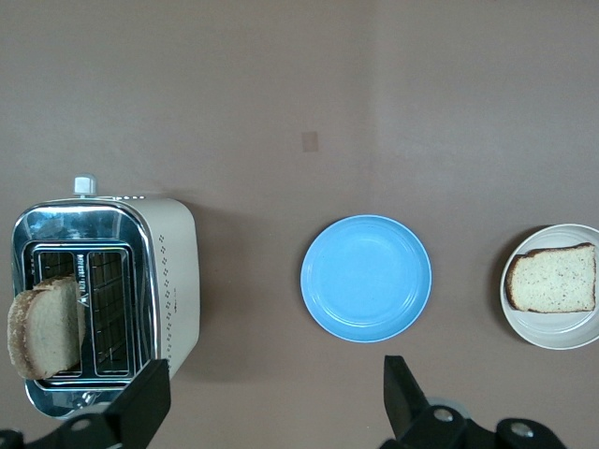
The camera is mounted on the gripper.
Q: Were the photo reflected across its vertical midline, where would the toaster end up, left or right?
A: Right.
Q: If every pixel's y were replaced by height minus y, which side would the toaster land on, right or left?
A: Left.
